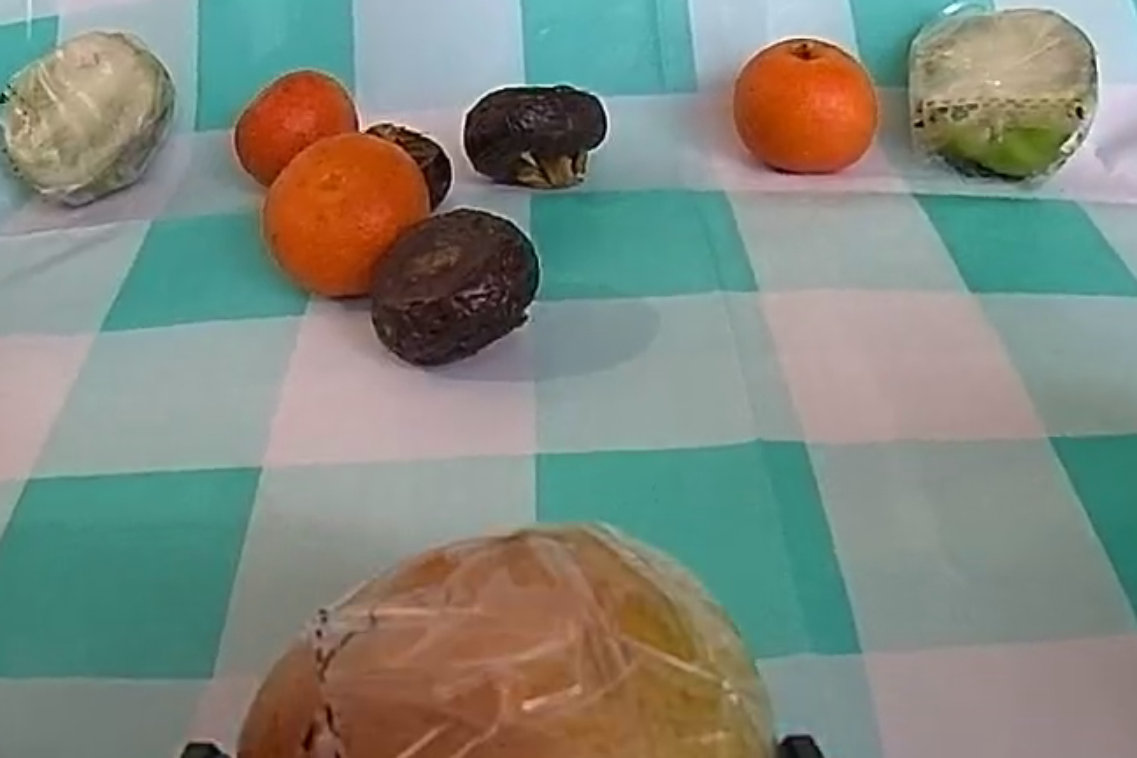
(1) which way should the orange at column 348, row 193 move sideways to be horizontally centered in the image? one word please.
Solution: Right
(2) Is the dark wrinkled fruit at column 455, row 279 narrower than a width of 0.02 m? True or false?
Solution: False
